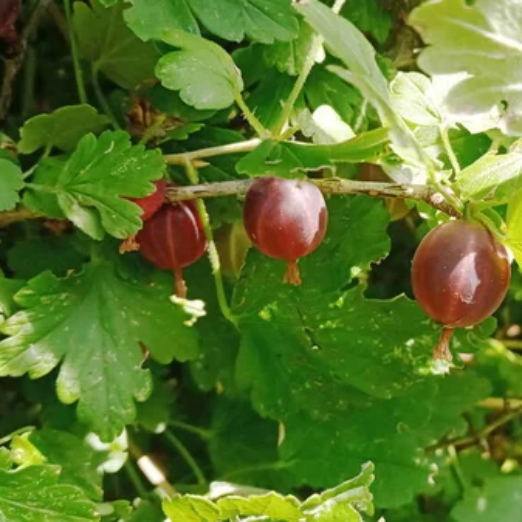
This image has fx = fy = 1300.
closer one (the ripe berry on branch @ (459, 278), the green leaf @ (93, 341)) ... the ripe berry on branch
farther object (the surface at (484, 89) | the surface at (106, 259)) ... the surface at (106, 259)
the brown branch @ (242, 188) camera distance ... 25.2 centimetres
